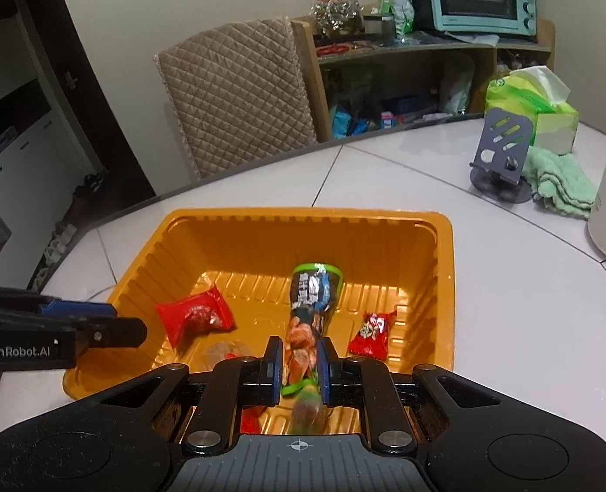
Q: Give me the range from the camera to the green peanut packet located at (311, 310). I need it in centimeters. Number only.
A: 25.2
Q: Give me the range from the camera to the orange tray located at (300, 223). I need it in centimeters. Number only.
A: 27.8
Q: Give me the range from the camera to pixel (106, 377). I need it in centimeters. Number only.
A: 22.6
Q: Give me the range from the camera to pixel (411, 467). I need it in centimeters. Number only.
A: 4.6
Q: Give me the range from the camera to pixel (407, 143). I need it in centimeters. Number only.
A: 45.8
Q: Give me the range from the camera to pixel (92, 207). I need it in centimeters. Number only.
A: 223.0
